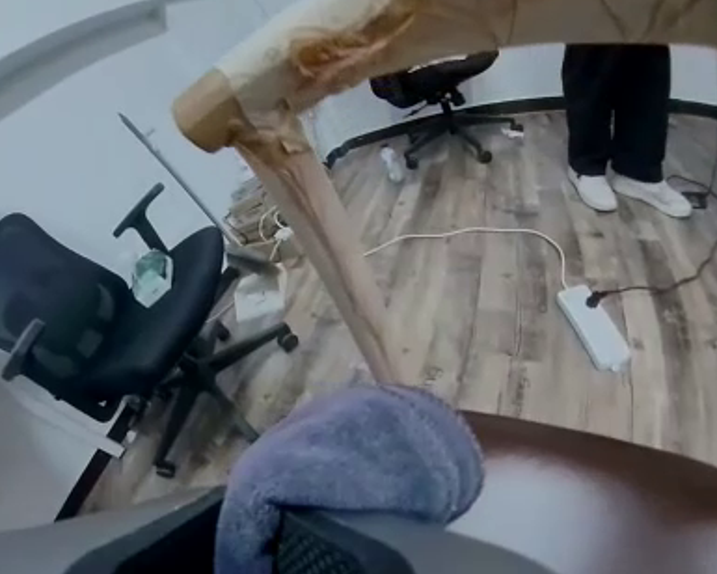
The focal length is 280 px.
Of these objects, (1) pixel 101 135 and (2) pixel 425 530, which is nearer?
(2) pixel 425 530

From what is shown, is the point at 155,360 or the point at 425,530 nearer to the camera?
the point at 425,530

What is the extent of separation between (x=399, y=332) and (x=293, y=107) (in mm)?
783

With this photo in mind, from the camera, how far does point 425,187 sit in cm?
142.3

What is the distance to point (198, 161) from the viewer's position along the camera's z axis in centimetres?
129.4

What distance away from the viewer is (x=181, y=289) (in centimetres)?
55.0

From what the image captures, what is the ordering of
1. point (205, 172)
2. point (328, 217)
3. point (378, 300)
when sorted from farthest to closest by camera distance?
point (205, 172)
point (378, 300)
point (328, 217)

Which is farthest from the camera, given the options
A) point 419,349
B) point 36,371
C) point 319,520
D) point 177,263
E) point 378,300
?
point 419,349

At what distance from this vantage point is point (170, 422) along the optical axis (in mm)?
693

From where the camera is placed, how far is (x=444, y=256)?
102.4cm

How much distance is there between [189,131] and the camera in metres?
0.086

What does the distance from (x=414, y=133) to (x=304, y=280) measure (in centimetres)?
141.3

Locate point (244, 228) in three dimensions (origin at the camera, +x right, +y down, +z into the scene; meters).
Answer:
(-0.564, -0.325, 1.403)

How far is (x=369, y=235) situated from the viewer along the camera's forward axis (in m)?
1.285

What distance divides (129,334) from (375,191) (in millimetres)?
1397

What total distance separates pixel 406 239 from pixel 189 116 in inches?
43.98

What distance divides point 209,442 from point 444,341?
777 millimetres

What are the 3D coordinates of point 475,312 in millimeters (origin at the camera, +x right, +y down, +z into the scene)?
(324, 59, 813)

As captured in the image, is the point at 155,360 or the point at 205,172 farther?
the point at 205,172

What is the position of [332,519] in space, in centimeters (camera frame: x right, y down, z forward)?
(-0.3, 6.5, 6.4)

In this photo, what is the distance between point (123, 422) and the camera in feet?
2.740

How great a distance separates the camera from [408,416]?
0.095m

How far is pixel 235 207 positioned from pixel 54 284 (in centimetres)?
97.0
